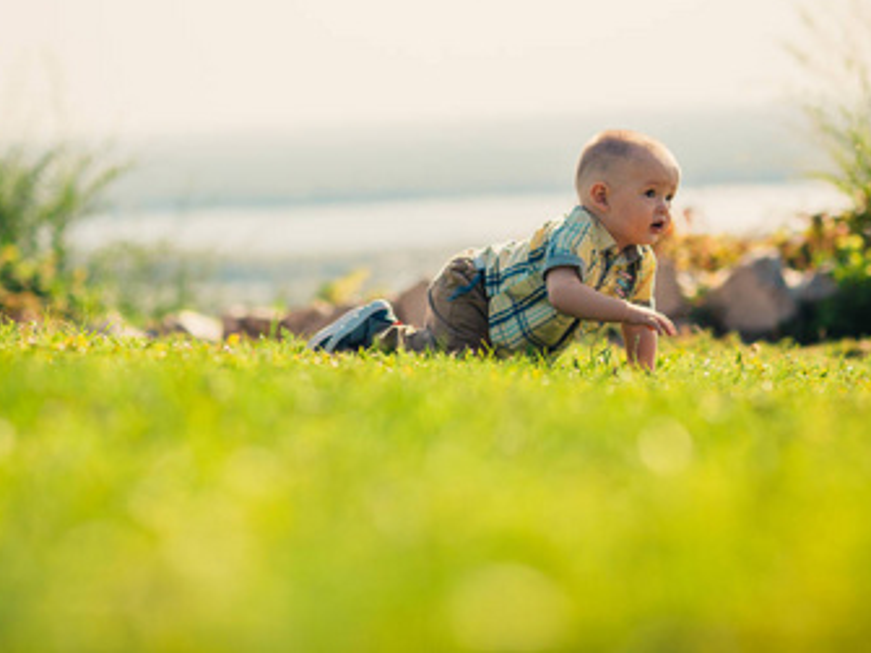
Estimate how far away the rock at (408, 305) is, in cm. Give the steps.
Endpoints: (421, 279), (421, 326)
True span ≈ 38.2 cm
Span in pixels = 326 - 279 = 47 px
Focal length ≈ 1020 px
Depth = focal length * true span / span in pixels = 1020 * 38.2 / 47 = 829.0 cm
